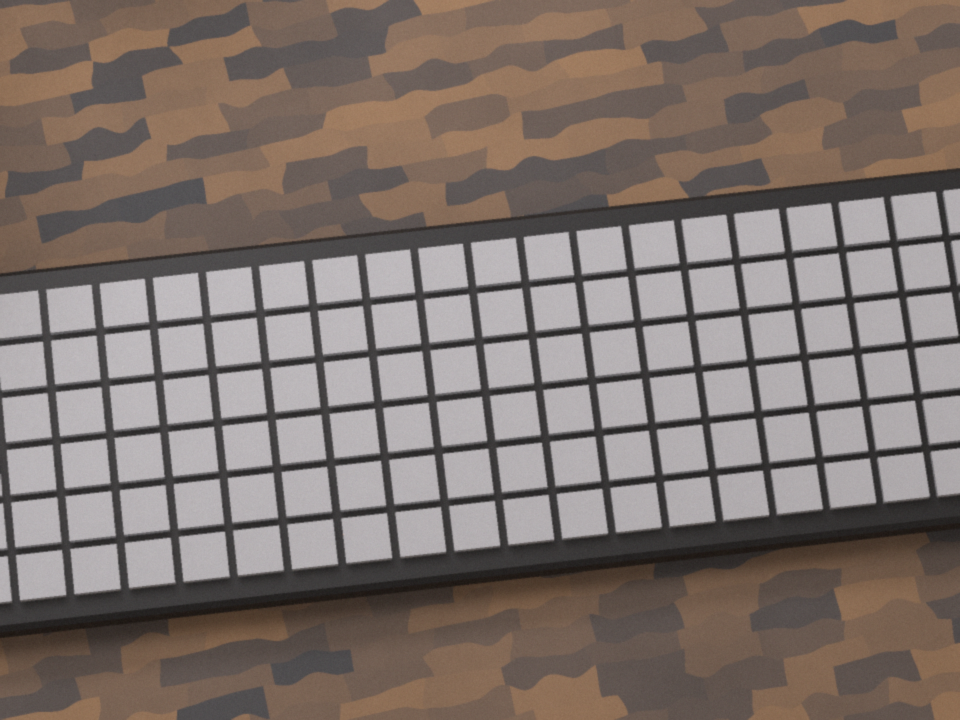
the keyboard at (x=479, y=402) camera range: 1.32 m
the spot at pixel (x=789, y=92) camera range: 1.38 m
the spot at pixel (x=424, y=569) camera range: 1.31 m
